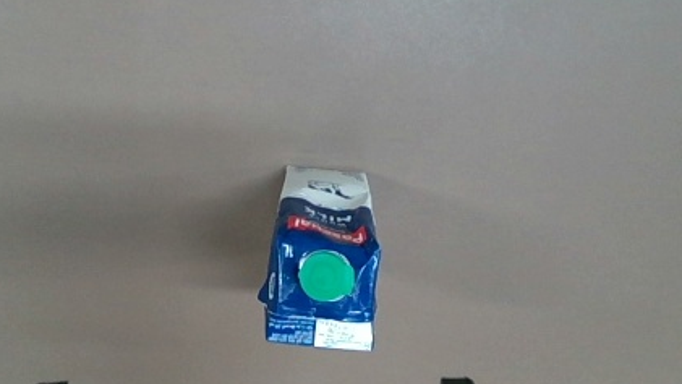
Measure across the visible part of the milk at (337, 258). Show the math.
Actual size: about 7.1 cm
Opposite edges: (271, 253), (379, 262)
Apparent size = sqrt((379 - 271)^2 + (262 - 253)^2) = 108 px
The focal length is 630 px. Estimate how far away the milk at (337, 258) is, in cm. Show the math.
Depth = focal length * actual size / apparent size = 630 * 7.1 / 108 = 41.4 cm
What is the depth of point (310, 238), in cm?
41.3
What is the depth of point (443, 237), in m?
0.602
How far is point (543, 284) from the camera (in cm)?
60.9
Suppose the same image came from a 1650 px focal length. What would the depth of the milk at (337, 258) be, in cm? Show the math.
Depth = focal length * actual size / apparent size = 1650 * 7.1 / 108 = 108.5 cm
